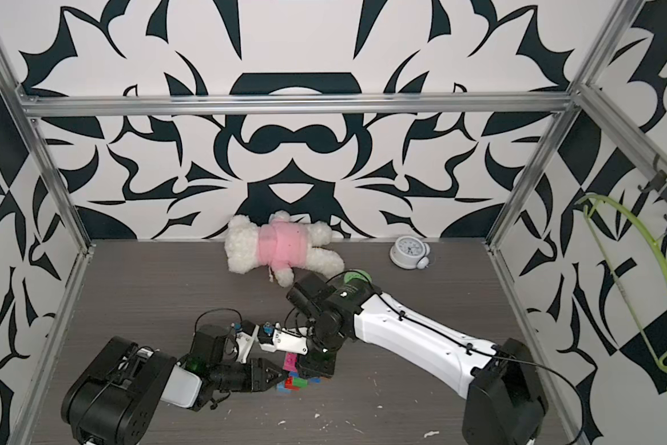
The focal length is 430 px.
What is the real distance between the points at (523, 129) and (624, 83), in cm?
21.3
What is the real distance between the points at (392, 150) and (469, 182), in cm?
24.1
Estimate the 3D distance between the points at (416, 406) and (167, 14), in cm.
93.1
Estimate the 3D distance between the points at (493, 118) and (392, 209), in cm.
32.3
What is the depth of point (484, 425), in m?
0.496
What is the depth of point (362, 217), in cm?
121.4
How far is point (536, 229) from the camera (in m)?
1.100
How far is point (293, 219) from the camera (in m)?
1.213
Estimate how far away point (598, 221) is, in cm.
89.2
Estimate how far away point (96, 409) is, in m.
0.487
